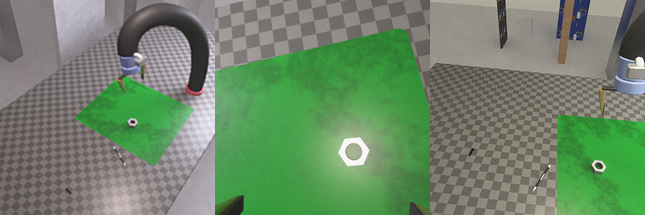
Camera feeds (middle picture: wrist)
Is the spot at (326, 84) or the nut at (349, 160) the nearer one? Looks like the nut at (349, 160).
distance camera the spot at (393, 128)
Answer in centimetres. Estimated at 32.7 centimeters.
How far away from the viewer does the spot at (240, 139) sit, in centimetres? About 36.0 centimeters.
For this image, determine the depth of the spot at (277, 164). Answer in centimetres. Looks like 34.3 centimeters.
